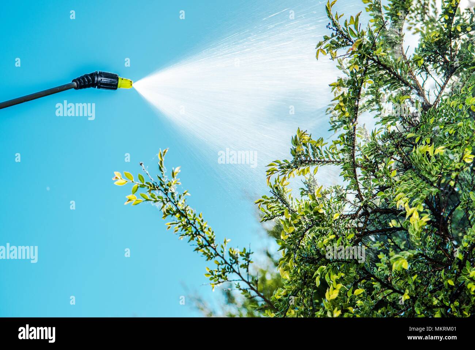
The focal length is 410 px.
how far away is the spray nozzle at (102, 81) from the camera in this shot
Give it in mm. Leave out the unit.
871
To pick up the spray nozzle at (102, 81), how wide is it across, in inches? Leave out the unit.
1.3
